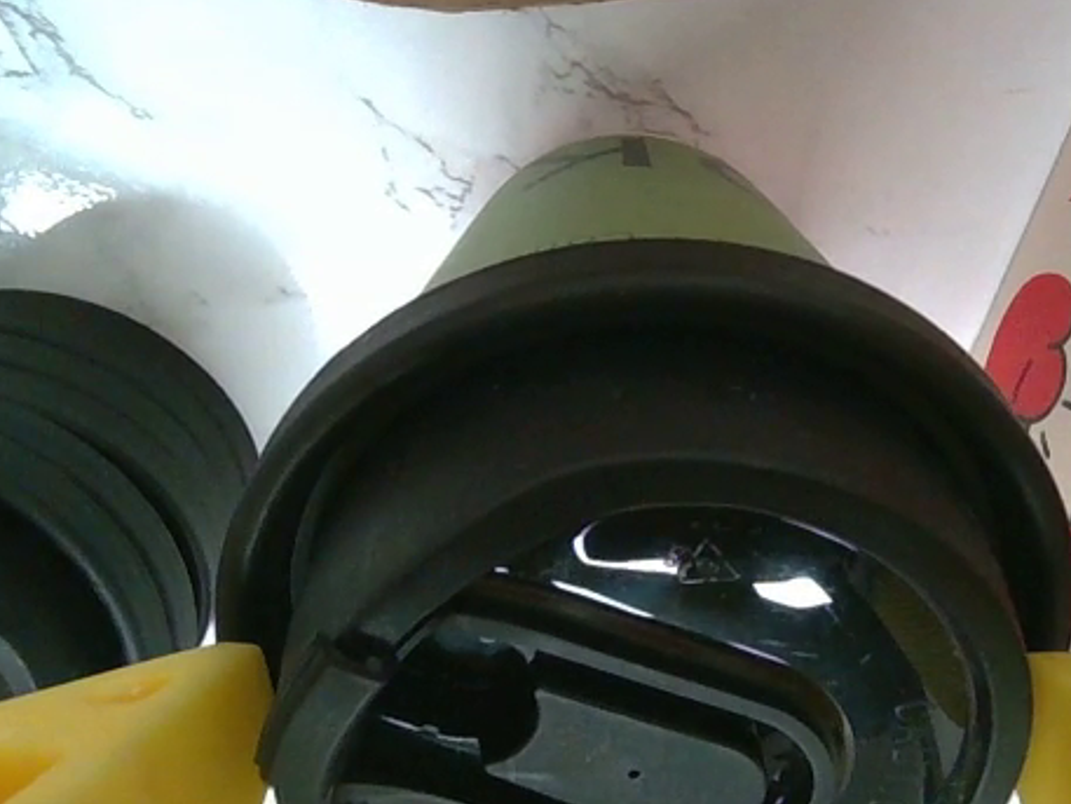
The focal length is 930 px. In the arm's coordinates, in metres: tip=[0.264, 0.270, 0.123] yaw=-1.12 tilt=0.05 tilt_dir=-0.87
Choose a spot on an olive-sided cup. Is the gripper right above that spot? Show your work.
Olive-sided cup: at (612, 219)
Spot straight below the gripper: (642, 694)
Error right in the picture ≈ -0.002 m
Error up in the picture ≈ 0.039 m
Picture right, in the arm's axes = (cos(yaw), sin(yaw)) = (cos(-1.12), sin(-1.12)) = (0.436, -0.900)
Picture up, in the arm's axes = (-sin(yaw), cos(yaw)) = (0.900, 0.436)
Move = error right · picture right + error up · picture up = -0.002 · (0.436, -0.900) + 0.039 · (0.900, 0.436) = (0.034, 0.019) m
Goal = tip + move = (0.264, 0.270) + (0.034, 0.019) = (0.298, 0.289) m
Distance to move = √(0.034² + 0.019²) = 0.039 m
Lined up (within 0.02 m)? 0.039 ≥ 0.02, so no
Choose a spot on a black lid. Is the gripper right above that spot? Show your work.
Black lid: at (664, 540)
Spot straight below the gripper: (642, 694)
Error right in the picture ≈ 0.002 m
Error up in the picture ≈ 0.025 m
Picture right, in the arm's axes = (cos(yaw), sin(yaw)) = (cos(-1.12), sin(-1.12)) = (0.436, -0.900)
Picture up, in the arm's axes = (-sin(yaw), cos(yaw)) = (0.900, 0.436)
Move = error right · picture right + error up · picture up = 0.002 · (0.436, -0.900) + 0.025 · (0.900, 0.436) = (0.023, 0.009) m
Goal = tip + move = (0.264, 0.270) + (0.023, 0.009) = (0.287, 0.279) m
Distance to move = √(0.023² + 0.009²) = 0.025 m
Lined up (within 0.02 m)? 0.025 ≥ 0.02, so no
